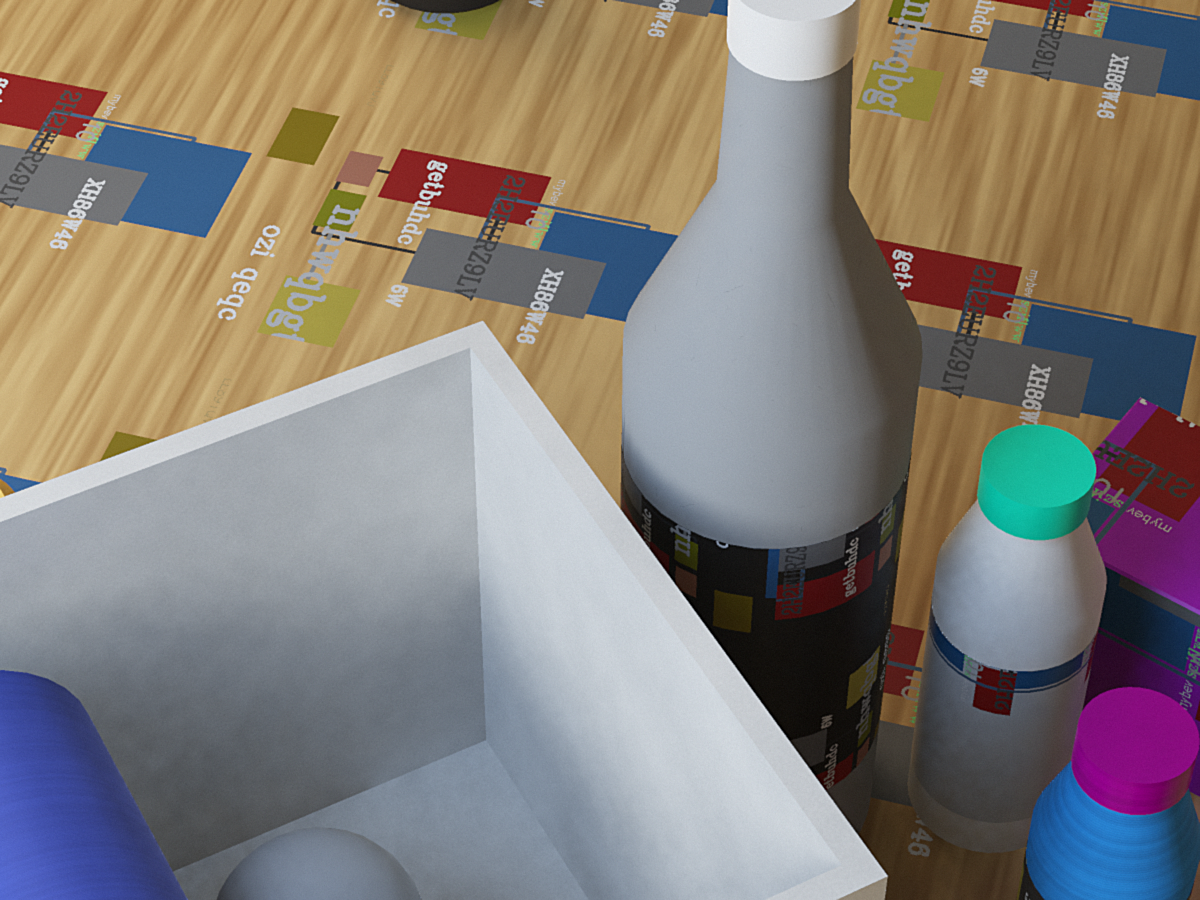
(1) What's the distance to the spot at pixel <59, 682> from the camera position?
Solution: 0.778 m from the camera.
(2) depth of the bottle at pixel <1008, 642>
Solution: Looks like 0.797 m.
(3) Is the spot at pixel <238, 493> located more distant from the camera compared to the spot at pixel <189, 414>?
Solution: Nope
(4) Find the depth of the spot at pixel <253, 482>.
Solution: Estimated at 0.763 m.
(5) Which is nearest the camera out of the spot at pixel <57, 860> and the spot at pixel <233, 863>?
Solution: The spot at pixel <57, 860> is closest.
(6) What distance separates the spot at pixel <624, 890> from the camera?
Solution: Roughly 0.816 m.
